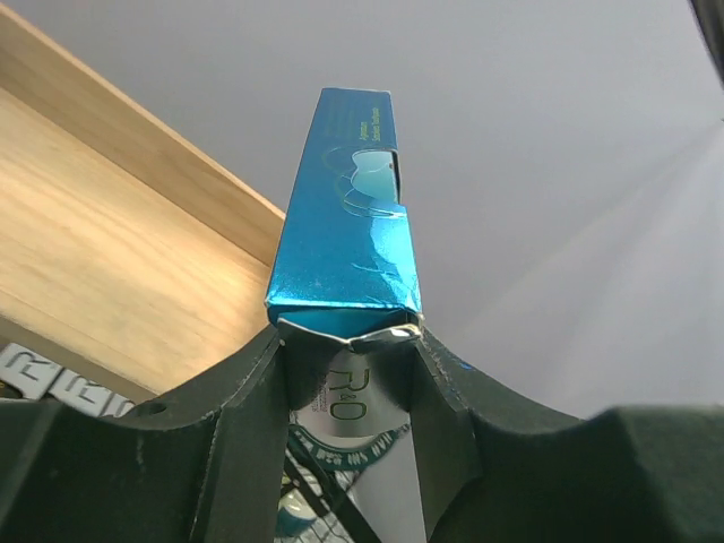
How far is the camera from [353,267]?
0.410 feet

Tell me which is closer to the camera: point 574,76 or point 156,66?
point 156,66

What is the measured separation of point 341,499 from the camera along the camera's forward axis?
2.660 feet

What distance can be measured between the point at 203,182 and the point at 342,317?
31.6 cm

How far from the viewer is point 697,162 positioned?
67.6 centimetres

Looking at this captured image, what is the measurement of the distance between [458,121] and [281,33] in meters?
0.263

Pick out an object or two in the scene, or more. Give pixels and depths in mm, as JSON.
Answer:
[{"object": "carton", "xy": [345, 238], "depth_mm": 136}]

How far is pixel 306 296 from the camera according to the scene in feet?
0.374

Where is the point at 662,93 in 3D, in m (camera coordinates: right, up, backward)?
(0.430, 0.254, -0.610)

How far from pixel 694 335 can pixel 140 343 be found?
2.417ft

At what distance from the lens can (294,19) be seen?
1.665 feet

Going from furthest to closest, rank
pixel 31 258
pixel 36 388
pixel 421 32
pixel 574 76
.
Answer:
pixel 574 76, pixel 421 32, pixel 36 388, pixel 31 258

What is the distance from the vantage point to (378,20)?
0.525m

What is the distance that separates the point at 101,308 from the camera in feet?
0.869

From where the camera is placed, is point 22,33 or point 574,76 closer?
point 22,33

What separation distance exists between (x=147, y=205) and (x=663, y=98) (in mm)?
681

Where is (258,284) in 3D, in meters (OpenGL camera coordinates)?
(-0.085, -0.008, -0.401)

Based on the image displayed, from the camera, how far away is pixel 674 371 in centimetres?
64.3
